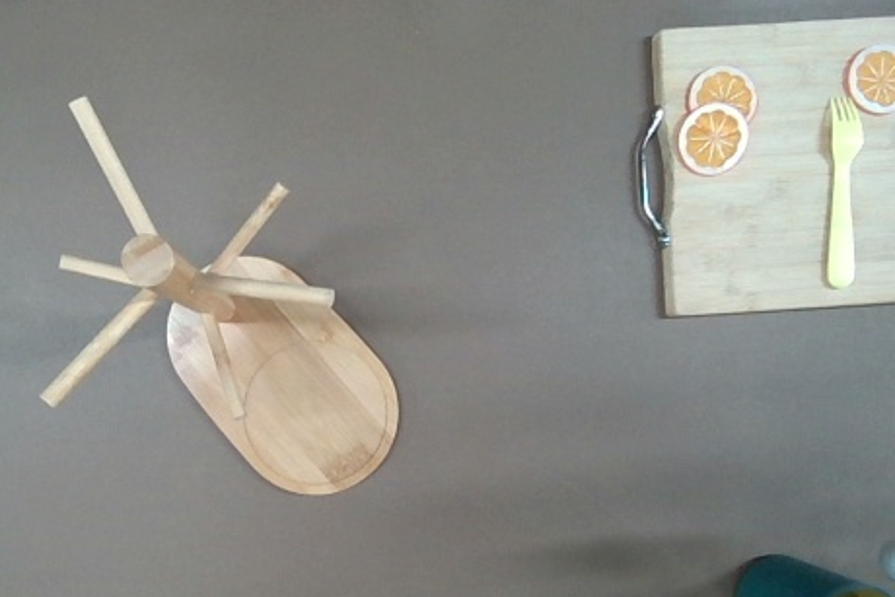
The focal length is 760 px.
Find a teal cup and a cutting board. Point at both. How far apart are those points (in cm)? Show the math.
Teal cup: pixel (783, 592), depth ≈ 60.1 cm
Cutting board: pixel (748, 228), depth ≈ 63.1 cm
Difference in the image plane ≈ 30.0 cm
Depth difference = 63.1 − 60.1 = 3.0 cm
Total distance = √(difference in the image plane² + depth difference²) = √(30.0² + 3.0²) = 30.1 cm
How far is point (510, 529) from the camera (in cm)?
65.0
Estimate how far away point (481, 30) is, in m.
0.63
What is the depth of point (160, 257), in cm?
34.4
